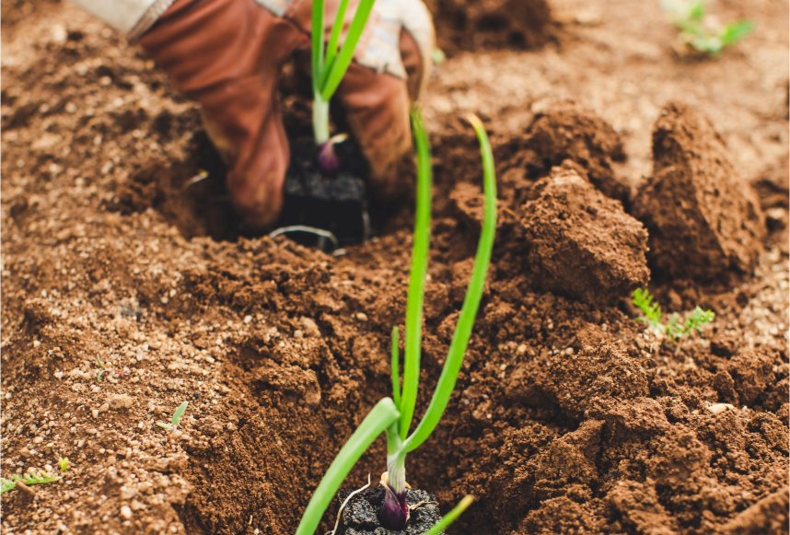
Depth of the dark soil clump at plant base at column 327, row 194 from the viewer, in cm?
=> 39.7 centimeters
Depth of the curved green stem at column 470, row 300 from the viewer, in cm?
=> 25.9 centimeters
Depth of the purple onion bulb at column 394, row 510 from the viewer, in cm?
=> 29.5 centimeters
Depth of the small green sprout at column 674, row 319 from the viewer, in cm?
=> 34.7 centimeters
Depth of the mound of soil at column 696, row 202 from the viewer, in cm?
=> 36.6 centimeters
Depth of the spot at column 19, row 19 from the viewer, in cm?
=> 50.1 centimeters
